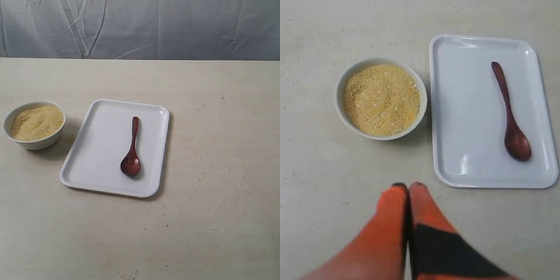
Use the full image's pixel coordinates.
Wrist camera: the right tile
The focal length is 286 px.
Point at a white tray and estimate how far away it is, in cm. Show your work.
Pixel: (465, 117)
Opposite edges: (431, 113), (547, 109)
Apparent size = √((547 - 431)² + (113 - 109)²) = 116 px
Real size ≈ 19.4 cm
Depth = focal length · real size / apparent size = 286 · 19.4 / 116 = 47.8 cm
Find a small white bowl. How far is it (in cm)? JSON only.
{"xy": [340, 87], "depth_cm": 39.5}
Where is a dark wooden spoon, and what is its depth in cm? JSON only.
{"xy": [509, 113], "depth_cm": 46.0}
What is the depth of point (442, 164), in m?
0.429
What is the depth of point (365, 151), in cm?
42.2
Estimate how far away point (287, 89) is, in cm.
43.8
